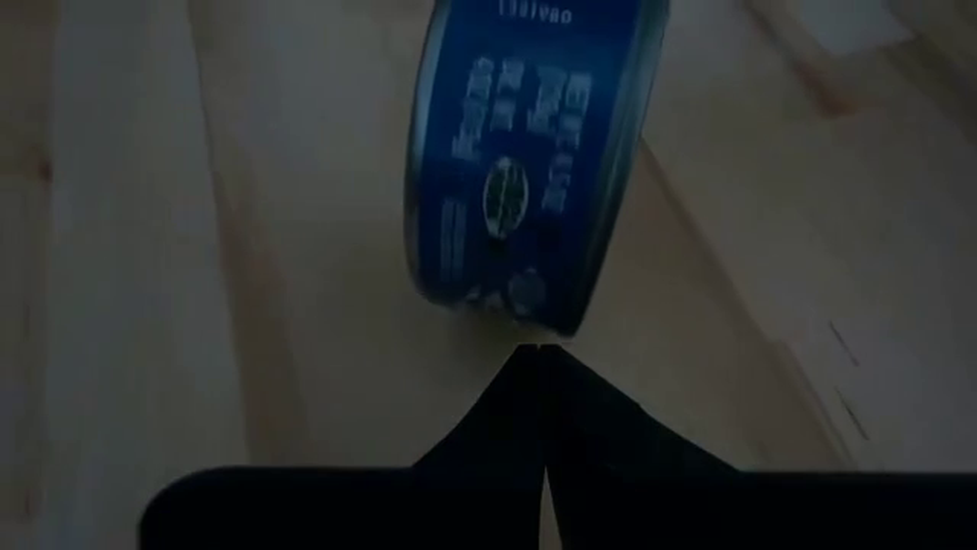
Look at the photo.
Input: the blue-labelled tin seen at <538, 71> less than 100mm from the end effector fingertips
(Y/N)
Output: Y.
